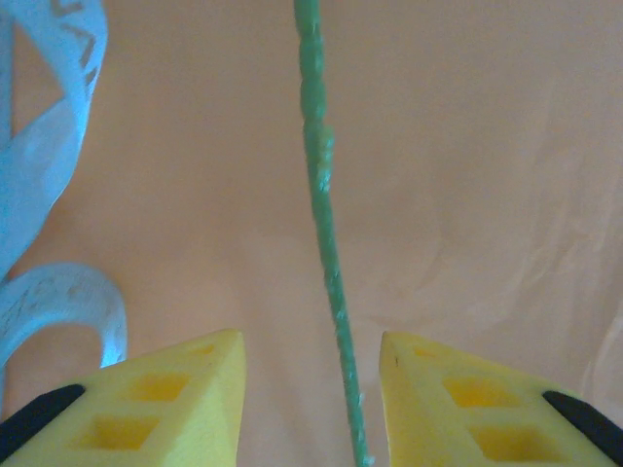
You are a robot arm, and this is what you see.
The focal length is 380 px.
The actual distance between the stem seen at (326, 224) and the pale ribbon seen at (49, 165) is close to 8.0cm.
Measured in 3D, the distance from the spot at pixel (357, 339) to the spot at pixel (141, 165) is 8.7cm.
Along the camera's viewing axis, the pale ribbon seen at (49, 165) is 10.4cm out.
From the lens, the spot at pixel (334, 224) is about 11.8cm away.
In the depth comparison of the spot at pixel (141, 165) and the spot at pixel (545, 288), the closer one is the spot at pixel (141, 165).
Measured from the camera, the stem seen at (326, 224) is 11.7cm away.
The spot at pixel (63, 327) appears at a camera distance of 11.7cm.
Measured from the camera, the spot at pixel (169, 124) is 10.5cm away.
